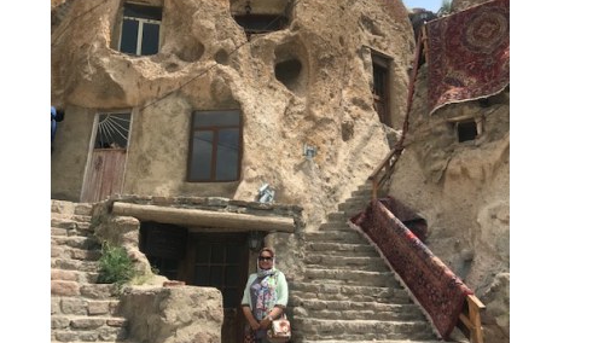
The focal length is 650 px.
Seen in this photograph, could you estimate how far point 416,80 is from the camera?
12.5 meters

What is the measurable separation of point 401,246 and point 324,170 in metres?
4.54

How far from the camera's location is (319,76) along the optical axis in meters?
14.0

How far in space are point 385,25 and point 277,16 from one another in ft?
11.6

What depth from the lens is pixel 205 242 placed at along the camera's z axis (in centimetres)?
998

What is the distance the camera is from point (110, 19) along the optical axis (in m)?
12.9

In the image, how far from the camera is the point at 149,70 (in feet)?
40.9

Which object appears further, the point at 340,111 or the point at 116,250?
the point at 340,111

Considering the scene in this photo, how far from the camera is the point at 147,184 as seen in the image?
12.2 meters

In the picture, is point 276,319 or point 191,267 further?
point 191,267

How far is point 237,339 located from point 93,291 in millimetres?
2750

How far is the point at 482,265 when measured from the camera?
9.87m

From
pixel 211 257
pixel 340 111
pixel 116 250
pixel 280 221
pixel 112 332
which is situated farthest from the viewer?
pixel 340 111

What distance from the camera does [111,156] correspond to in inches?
498

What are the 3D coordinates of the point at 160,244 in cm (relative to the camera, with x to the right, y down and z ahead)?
(-213, 107, 946)

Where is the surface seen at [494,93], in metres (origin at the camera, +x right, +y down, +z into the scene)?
(3.07, -1.26, 10.52)

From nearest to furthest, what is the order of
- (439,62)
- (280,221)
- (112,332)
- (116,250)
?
(112,332)
(116,250)
(280,221)
(439,62)

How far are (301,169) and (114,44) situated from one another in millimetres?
4598

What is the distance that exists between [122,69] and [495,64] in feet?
22.8

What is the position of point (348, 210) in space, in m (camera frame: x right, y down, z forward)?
(0.79, 0.71, 11.88)

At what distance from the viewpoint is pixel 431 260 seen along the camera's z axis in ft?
26.2

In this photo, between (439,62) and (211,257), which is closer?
(211,257)

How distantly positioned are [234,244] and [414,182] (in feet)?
11.8
